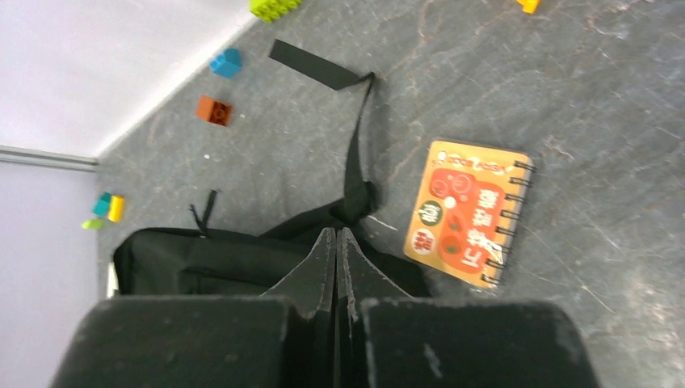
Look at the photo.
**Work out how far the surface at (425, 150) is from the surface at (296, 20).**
25.2 cm

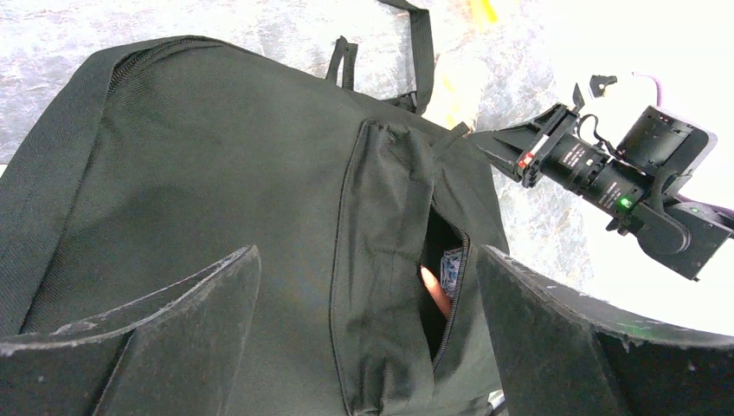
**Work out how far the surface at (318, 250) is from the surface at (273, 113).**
10.3 cm

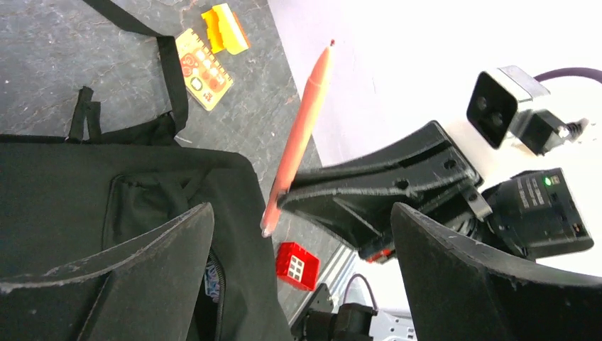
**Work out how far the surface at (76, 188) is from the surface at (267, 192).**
36.7 cm

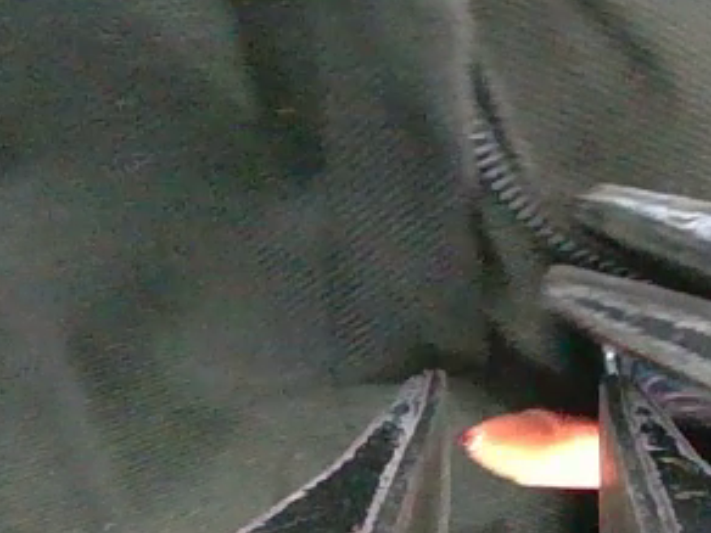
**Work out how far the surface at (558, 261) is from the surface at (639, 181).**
1.4 cm

